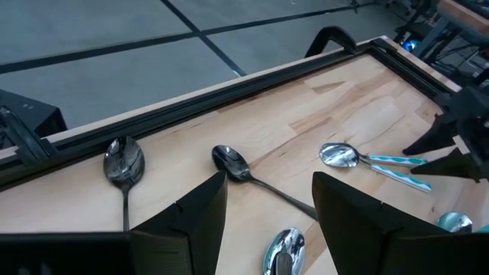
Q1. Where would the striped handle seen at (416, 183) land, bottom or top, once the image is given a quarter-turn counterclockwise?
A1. Top

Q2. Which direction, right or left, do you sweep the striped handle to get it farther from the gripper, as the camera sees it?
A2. Right

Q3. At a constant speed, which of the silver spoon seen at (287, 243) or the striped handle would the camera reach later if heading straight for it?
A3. The striped handle

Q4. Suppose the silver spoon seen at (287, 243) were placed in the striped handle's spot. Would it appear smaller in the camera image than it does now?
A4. Yes

